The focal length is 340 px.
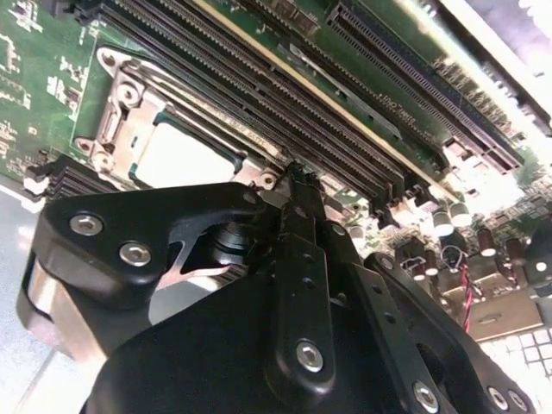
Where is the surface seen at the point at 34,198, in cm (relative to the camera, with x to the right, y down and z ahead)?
(-13.0, -0.4, 18.3)

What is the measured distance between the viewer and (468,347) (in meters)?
0.088

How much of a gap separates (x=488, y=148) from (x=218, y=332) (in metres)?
0.114

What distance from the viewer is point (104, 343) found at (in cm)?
6.2

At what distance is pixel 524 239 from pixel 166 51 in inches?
7.12

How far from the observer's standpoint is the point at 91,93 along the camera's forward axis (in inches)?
5.86

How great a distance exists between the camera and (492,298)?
0.174 m

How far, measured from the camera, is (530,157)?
132 mm

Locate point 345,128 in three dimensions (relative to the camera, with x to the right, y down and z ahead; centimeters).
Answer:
(2.8, -3.0, 13.5)

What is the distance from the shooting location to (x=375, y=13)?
4.22 inches

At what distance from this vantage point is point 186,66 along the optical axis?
0.425 ft

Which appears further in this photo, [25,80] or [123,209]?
[25,80]

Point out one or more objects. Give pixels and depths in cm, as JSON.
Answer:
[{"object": "cpu", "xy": [185, 155], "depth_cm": 15.4}]

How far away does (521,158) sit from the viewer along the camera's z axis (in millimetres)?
125

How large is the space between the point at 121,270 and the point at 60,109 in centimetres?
13.0

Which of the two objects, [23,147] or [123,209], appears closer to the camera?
[123,209]

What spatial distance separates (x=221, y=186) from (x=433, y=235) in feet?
0.390

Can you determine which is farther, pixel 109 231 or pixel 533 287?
pixel 533 287
